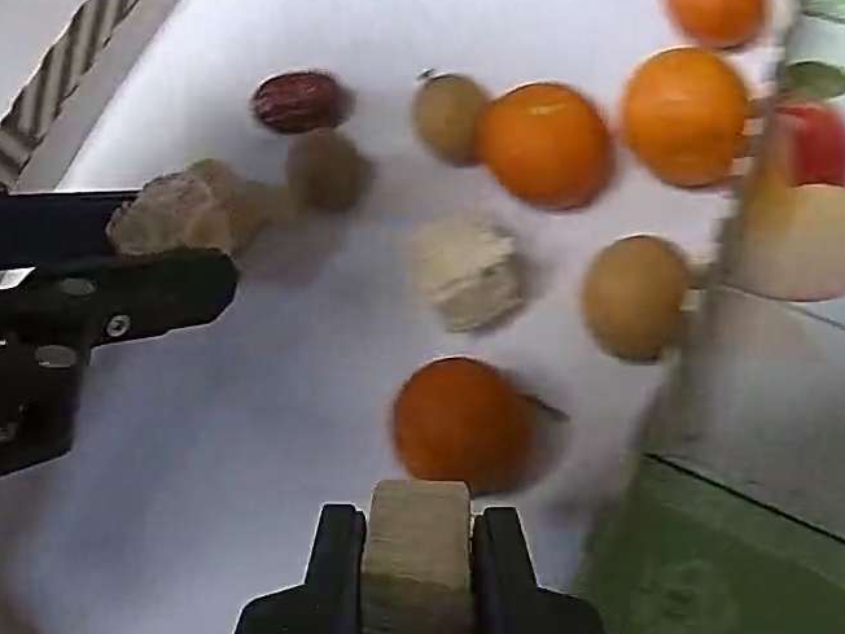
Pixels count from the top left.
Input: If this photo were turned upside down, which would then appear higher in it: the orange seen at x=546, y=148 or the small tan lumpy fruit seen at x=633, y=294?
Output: the small tan lumpy fruit
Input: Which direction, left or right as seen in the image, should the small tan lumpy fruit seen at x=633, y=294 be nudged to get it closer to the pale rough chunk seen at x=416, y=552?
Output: left
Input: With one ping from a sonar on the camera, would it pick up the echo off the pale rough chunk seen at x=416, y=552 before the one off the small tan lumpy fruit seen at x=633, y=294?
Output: yes
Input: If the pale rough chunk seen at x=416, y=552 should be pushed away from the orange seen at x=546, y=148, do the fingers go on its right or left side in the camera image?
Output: right
